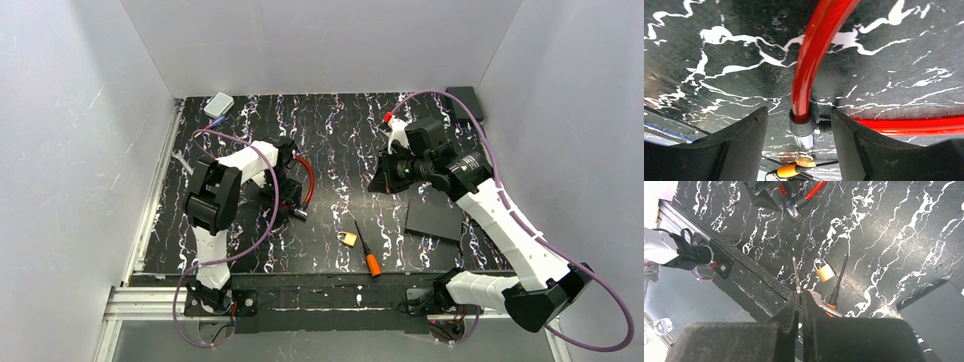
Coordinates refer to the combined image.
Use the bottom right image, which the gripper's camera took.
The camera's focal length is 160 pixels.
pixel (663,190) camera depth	60.4 cm.
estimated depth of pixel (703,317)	60.7 cm.
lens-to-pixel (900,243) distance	32.3 cm.
